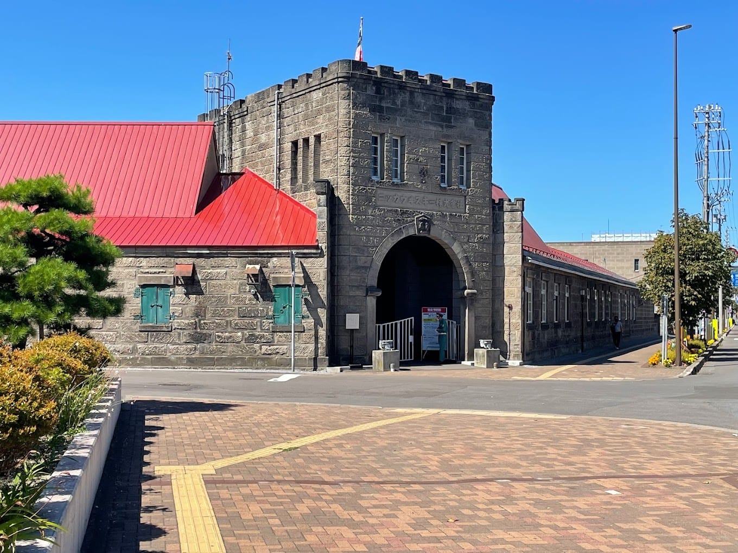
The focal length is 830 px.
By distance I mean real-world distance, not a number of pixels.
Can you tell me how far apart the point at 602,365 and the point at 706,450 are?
61.4 feet

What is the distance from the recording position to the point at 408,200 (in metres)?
26.9

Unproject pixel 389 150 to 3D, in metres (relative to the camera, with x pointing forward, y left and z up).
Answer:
(26.61, -0.65, 4.03)

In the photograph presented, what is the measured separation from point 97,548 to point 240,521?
122cm

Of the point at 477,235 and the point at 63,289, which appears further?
the point at 477,235

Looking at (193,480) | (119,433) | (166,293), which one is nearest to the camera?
(193,480)

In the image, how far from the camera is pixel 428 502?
25.4 ft

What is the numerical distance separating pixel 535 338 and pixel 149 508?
25199 mm

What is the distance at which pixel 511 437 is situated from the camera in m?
11.7

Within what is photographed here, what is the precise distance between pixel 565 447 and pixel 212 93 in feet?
86.3

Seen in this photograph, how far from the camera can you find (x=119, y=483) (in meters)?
8.30

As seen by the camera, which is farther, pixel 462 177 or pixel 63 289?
pixel 462 177

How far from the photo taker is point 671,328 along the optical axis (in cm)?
4250

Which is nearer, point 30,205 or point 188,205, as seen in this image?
point 30,205

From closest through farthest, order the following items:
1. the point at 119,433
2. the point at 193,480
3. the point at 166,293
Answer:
the point at 193,480 → the point at 119,433 → the point at 166,293

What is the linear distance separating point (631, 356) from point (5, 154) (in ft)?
85.4

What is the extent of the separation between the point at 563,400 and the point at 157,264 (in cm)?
1319

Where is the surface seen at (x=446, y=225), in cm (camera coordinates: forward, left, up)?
(2762, -257, 170)

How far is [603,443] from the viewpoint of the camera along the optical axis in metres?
11.4

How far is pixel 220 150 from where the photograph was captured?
32.6 m

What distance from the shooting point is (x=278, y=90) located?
28.7 m

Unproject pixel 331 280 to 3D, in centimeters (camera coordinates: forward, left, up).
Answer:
(2570, 115, -11)

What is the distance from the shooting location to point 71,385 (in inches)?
383
